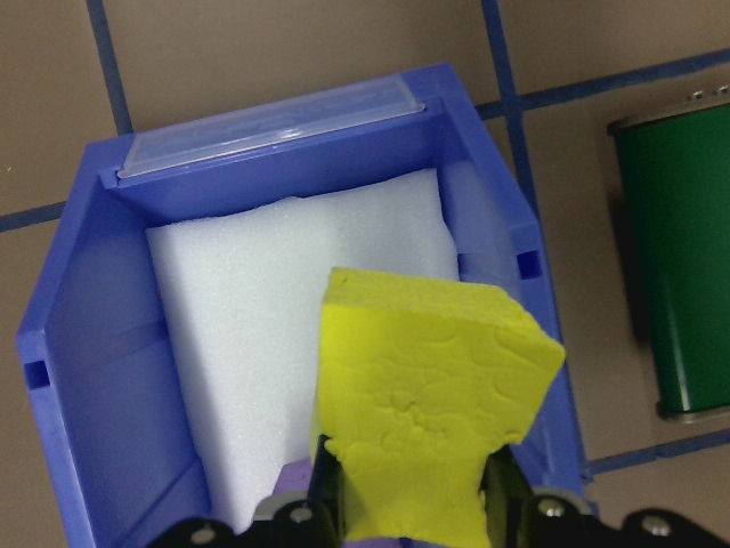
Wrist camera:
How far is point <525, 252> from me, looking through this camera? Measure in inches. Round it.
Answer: about 8 in
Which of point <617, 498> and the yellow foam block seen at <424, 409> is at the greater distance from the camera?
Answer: point <617, 498>
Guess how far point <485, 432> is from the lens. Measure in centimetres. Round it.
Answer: about 14 cm
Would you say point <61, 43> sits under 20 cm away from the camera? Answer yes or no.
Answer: no
